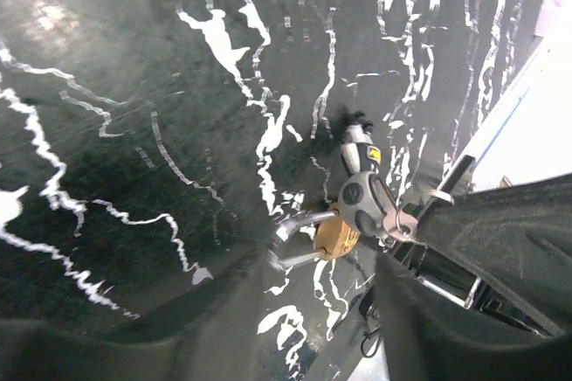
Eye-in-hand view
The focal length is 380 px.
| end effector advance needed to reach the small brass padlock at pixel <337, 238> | 0.030 metres |
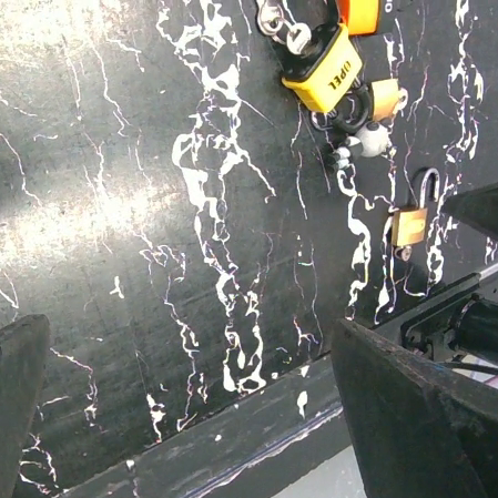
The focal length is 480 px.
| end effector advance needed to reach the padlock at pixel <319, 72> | 0.214 metres |
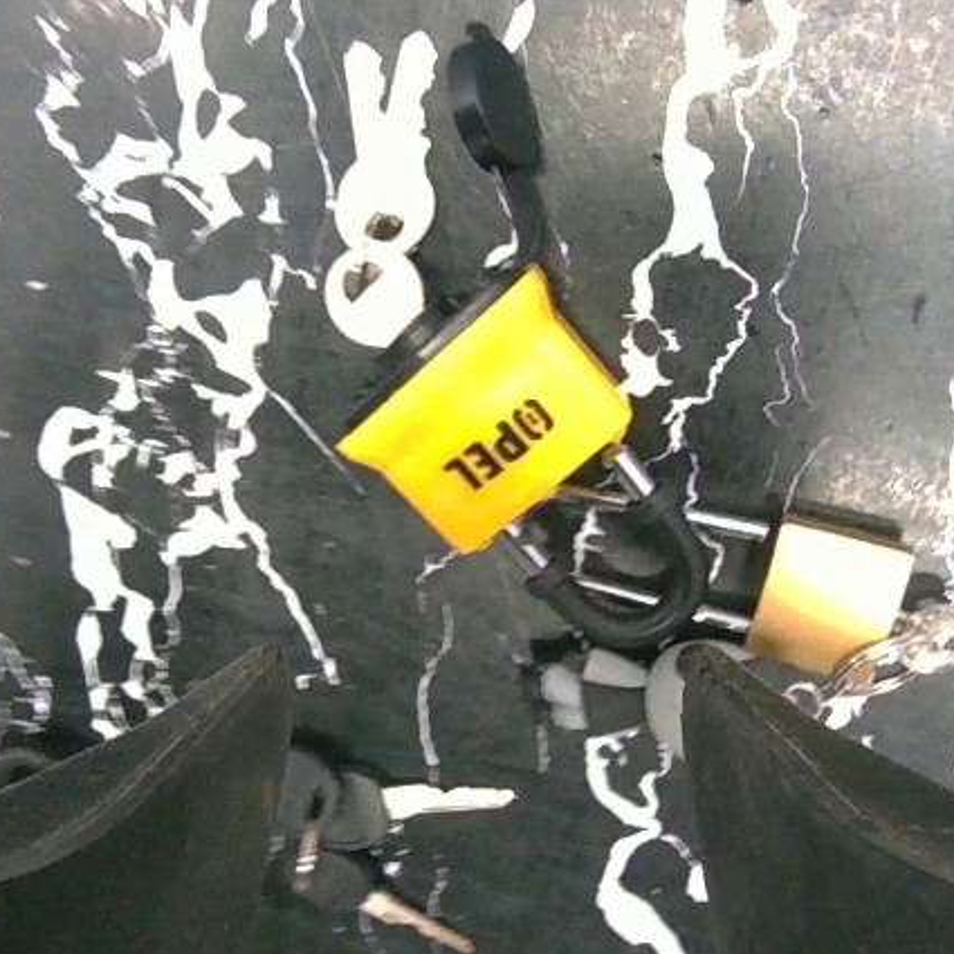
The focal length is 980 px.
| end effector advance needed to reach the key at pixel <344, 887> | 0.015 metres |
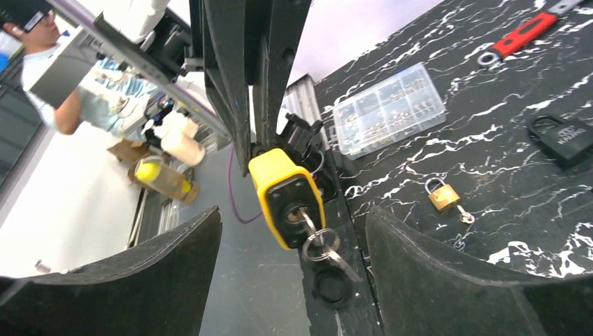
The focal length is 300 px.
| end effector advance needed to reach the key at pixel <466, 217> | 0.149 metres |
